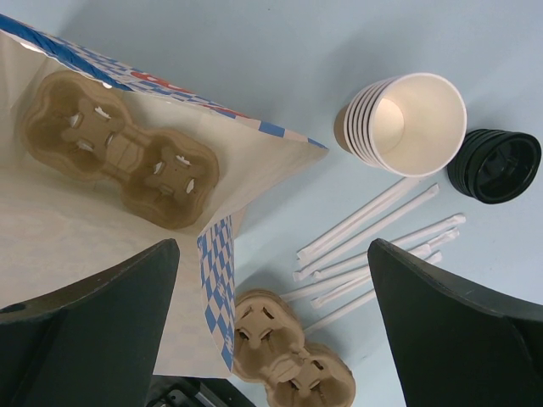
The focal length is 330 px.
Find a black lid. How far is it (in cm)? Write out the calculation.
Pixel: (494, 165)
Endpoints: (477, 198), (510, 131)
Apparent size = √((510 − 477)² + (198 − 131)²) = 75 px
Real size ≈ 8.3 cm
Depth = focal length × real size ÷ apparent size = 330 × 8.3 ÷ 75 = 36.5 cm
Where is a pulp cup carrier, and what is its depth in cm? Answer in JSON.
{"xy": [120, 148], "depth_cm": 36.8}
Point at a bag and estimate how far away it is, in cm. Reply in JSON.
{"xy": [51, 246], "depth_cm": 23.8}
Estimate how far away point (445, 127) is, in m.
0.309
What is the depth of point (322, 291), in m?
0.474
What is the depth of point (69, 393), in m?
0.075
